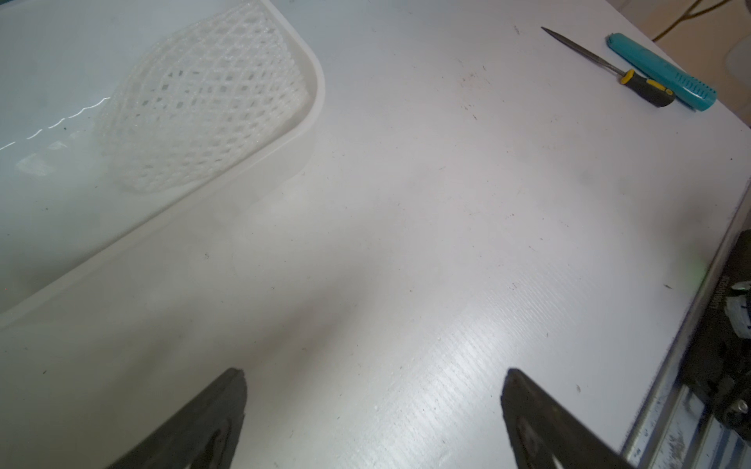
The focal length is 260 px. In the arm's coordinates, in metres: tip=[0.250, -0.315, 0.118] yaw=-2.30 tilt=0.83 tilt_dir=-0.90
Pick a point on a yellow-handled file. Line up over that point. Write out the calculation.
Yellow-handled file: at (647, 88)
Going straight down, the gripper lands at: (348, 357)
Error right in the image ≈ 0.345 m
Error up in the image ≈ 0.270 m
Image right, in the arm's axes = (cos(yaw), sin(yaw)) = (cos(-2.30), sin(-2.30)) = (-0.666, -0.746)
Image up, in the arm's axes = (-sin(yaw), cos(yaw)) = (0.746, -0.666)
Move = error right × image right + error up × image up = 0.345 × (-0.666, -0.746) + 0.270 × (0.746, -0.666) = (-0.028, -0.437) m
Goal = tip + move = (0.250, -0.315) + (-0.028, -0.437) = (0.222, -0.752) m
Length of the move = √((-0.028)² + (-0.437)²) = 0.438 m
Lined up already (within 0.02 m)? 0.438 ≥ 0.02, so no
